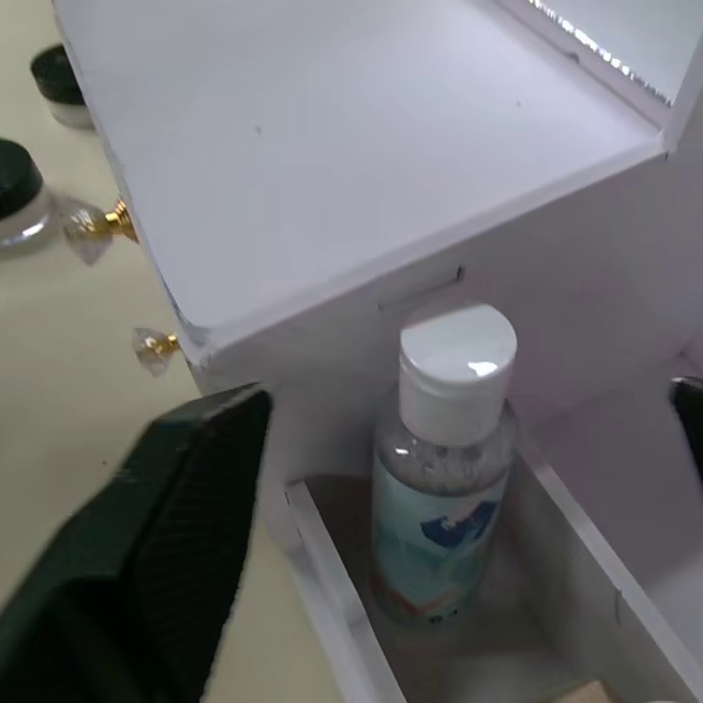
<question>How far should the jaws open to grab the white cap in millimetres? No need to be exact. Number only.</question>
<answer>22</answer>
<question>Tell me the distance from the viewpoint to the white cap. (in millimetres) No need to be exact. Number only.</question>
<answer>113</answer>
